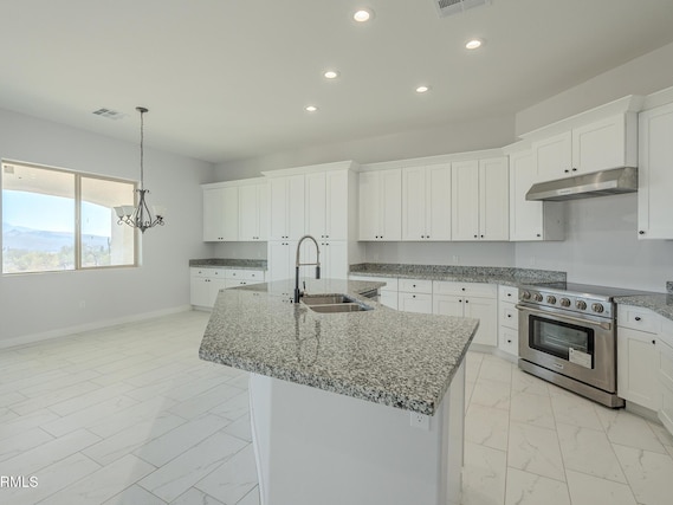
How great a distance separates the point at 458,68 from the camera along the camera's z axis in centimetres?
329

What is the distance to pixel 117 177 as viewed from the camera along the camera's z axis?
5543 millimetres

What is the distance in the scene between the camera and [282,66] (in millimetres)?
3255

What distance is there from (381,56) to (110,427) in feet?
12.3

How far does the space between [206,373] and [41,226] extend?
3464mm

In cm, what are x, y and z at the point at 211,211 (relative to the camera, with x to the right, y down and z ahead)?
(-257, -85, 691)

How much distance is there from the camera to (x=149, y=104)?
13.5ft

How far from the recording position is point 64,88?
12.0 feet

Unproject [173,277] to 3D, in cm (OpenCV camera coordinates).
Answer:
(-311, 47, 640)

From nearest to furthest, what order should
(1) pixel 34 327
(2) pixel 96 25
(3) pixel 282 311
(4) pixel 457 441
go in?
(4) pixel 457 441 < (3) pixel 282 311 < (2) pixel 96 25 < (1) pixel 34 327

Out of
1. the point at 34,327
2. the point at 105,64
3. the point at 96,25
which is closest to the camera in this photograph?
the point at 96,25

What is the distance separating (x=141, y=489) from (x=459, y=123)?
5154 mm

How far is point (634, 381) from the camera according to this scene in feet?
8.92

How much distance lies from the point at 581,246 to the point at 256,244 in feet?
17.2

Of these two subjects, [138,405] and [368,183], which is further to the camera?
[368,183]

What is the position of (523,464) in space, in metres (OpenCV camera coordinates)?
(1.16, 1.32, 2.13)

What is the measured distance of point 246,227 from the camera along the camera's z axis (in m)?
6.48

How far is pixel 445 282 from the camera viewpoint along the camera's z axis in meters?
4.36

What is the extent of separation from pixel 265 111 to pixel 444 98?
7.24 ft

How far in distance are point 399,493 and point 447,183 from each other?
4113mm

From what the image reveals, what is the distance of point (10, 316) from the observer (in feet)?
14.1

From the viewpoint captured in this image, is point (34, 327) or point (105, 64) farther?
point (34, 327)

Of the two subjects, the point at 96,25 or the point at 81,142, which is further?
the point at 81,142
